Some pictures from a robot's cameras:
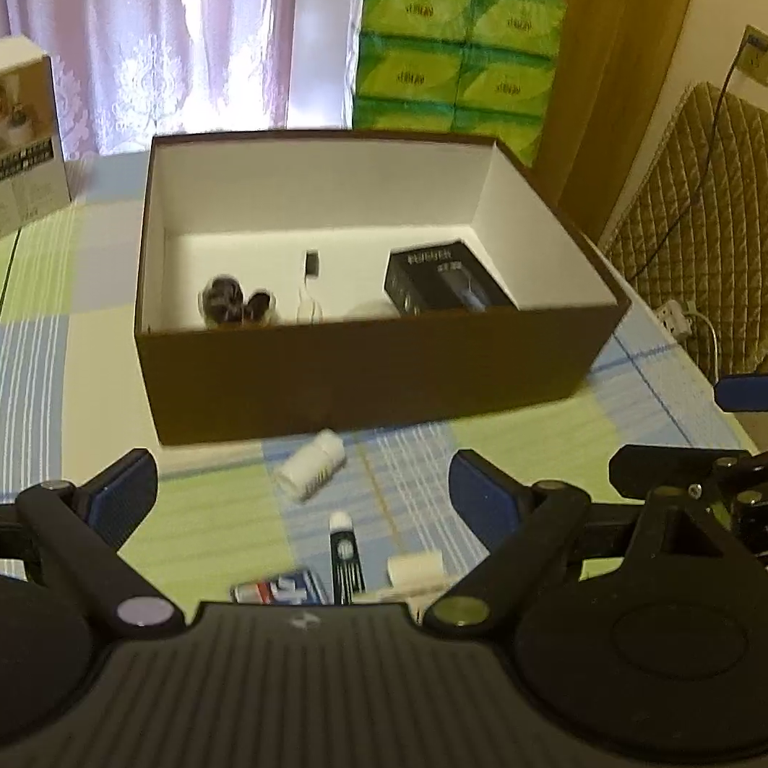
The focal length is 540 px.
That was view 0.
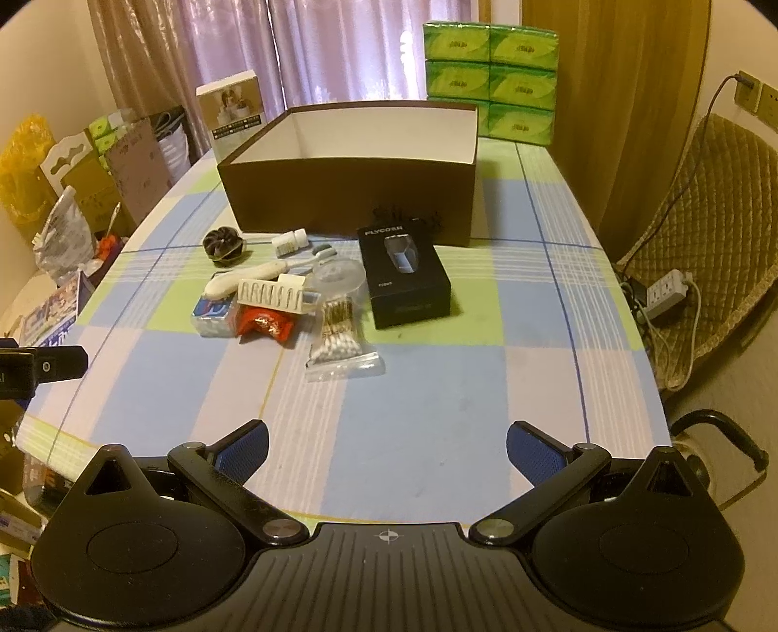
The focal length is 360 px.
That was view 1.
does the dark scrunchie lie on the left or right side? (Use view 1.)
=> left
